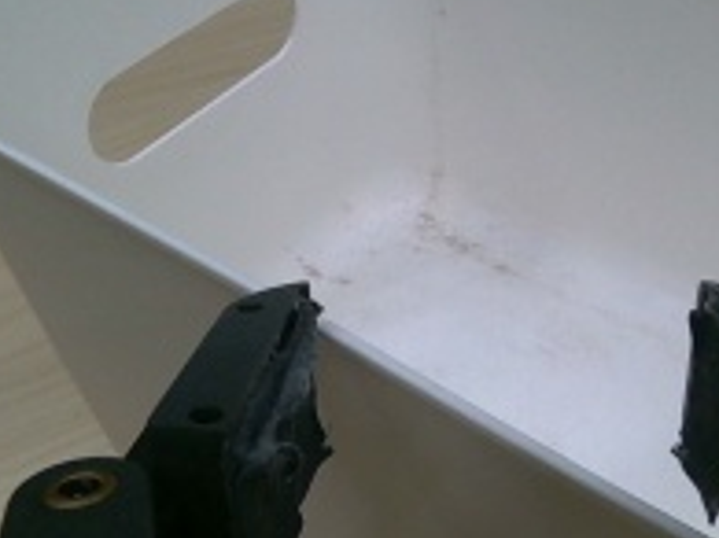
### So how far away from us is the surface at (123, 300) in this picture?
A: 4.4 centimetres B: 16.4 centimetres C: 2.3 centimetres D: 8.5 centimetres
B

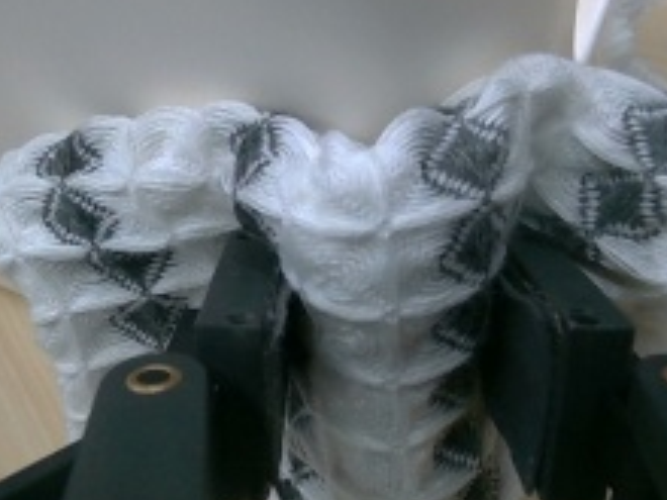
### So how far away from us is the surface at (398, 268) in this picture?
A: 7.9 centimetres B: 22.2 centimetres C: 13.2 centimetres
A

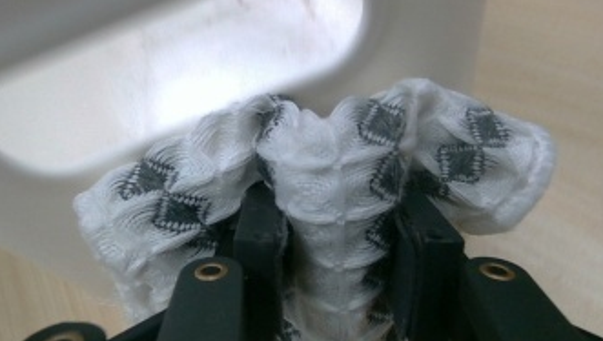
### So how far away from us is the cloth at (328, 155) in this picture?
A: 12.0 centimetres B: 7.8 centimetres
B

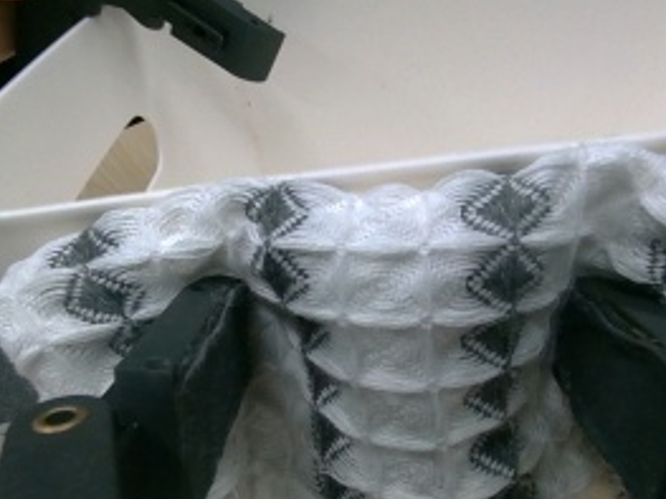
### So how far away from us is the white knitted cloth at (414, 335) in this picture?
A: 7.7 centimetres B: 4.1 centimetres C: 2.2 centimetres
A

